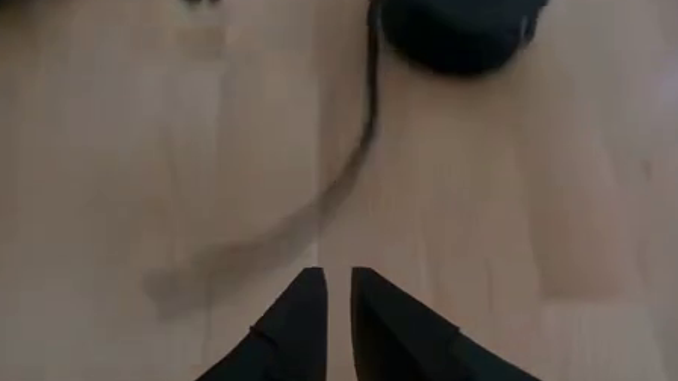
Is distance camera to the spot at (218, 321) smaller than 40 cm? yes
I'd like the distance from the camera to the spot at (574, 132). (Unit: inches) 9.0 in
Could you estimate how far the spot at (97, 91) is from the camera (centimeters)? 20.7 cm
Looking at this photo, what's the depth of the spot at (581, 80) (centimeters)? 24.1 cm
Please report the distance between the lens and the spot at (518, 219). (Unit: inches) 8.0 in
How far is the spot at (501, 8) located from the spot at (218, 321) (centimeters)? 17.0 cm
